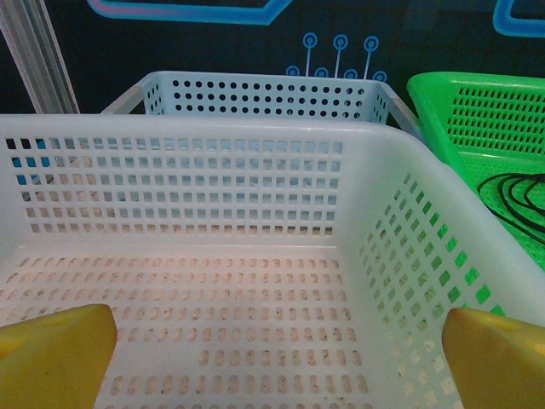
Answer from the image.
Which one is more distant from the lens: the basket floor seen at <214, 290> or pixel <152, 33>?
My answer is pixel <152, 33>.
